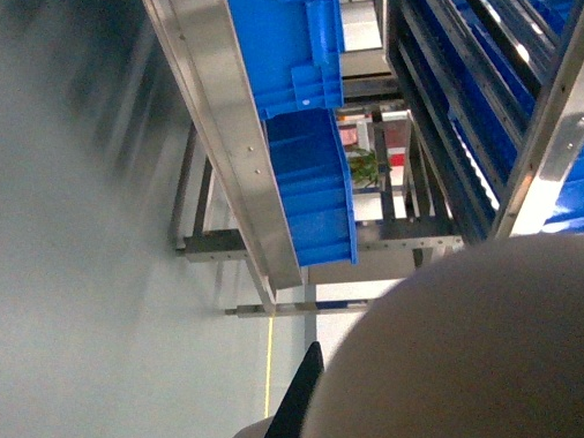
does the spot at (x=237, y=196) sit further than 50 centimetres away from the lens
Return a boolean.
True
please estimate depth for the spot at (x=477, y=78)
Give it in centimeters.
109.2
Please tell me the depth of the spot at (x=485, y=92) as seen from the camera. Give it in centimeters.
106.6
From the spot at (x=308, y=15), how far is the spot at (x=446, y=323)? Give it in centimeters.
70.5
